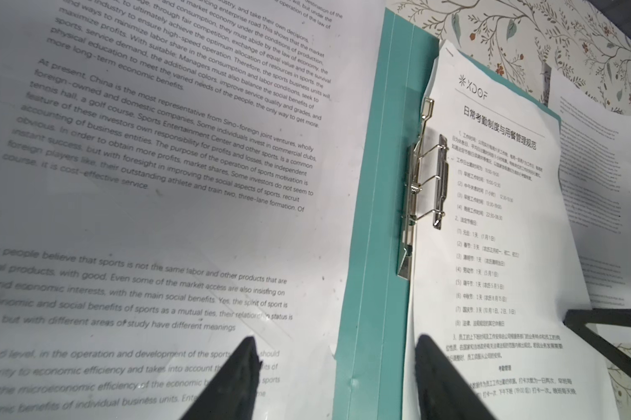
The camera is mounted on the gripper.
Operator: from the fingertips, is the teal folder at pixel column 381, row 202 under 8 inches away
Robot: yep
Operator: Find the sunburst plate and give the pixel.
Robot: not in this picture
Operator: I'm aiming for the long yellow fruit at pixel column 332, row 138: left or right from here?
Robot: not visible
